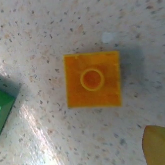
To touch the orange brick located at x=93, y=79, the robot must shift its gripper 0.015 m to the right, 0.014 m up and 0.030 m forward.
